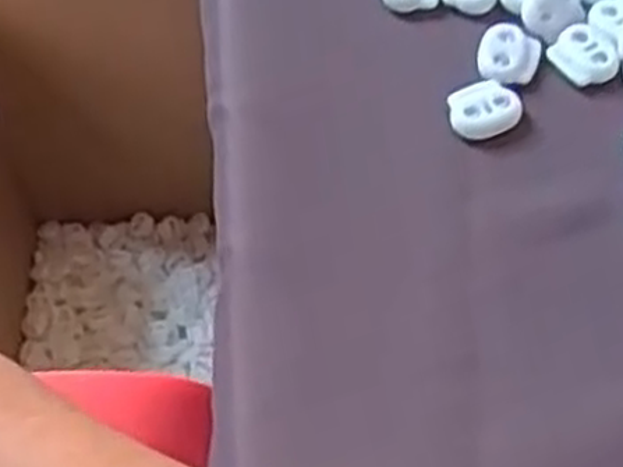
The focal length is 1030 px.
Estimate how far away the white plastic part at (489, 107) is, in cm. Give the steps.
Edges: (448, 111), (523, 111)
Physical span ≈ 2.4 cm
Span in the image = 523 - 448 = 75 px
Distance from the camera = focal length × physical span / span in the image = 1030 × 2.4 / 75 = 33.0 cm
